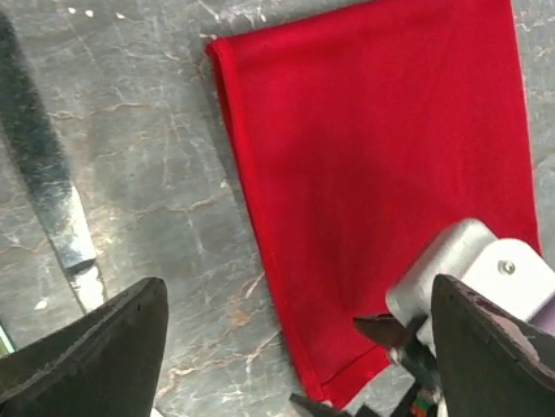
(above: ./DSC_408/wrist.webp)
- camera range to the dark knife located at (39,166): 251 millimetres
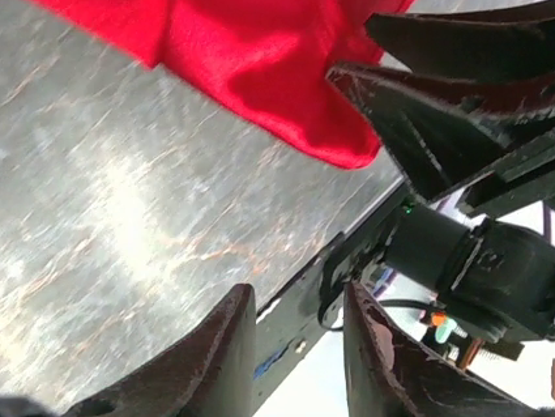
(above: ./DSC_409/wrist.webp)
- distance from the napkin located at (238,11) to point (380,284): 354 millimetres
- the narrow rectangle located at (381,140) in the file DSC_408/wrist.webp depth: 356 millimetres
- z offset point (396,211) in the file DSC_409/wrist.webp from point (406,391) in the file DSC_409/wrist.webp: 389 millimetres
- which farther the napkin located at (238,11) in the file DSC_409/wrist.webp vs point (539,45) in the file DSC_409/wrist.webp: point (539,45) in the file DSC_409/wrist.webp
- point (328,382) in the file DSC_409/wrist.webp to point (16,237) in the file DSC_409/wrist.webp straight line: 457 millimetres
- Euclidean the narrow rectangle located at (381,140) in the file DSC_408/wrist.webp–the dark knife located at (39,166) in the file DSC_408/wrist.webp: 201 millimetres
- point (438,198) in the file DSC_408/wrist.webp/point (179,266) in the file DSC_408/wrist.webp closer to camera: point (179,266) in the file DSC_408/wrist.webp
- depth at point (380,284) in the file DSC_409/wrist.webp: 504 millimetres
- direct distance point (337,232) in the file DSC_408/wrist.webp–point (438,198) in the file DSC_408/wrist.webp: 91 millimetres
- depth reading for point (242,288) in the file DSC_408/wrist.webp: 320 millimetres
